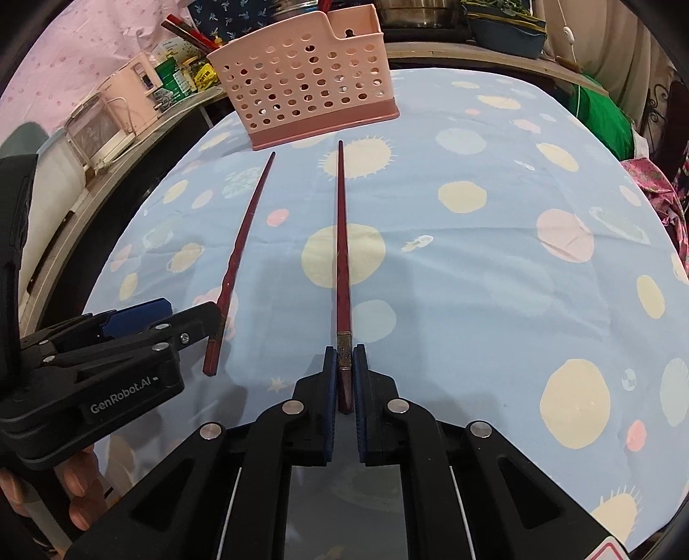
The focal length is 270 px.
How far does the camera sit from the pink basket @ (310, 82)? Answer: Maybe 21.5 cm.
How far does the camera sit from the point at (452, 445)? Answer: Maybe 6.4 cm.
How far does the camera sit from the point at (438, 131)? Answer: Maybe 21.8 cm.
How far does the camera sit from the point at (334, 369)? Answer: Maybe 10.3 cm.
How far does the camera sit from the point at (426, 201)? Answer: Maybe 17.2 cm.
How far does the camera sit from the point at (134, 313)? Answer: Maybe 13.7 cm.
